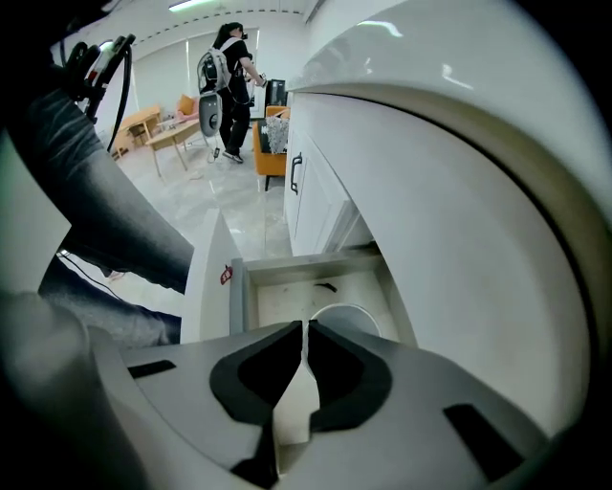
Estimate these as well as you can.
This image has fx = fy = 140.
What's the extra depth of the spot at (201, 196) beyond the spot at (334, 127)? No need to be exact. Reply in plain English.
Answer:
The depth gap between the spot at (334, 127) and the farther spot at (201, 196) is 95 centimeters.
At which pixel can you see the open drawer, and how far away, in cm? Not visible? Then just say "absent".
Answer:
(304, 262), 19 centimeters
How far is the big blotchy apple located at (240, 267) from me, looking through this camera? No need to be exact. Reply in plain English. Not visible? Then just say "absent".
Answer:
absent
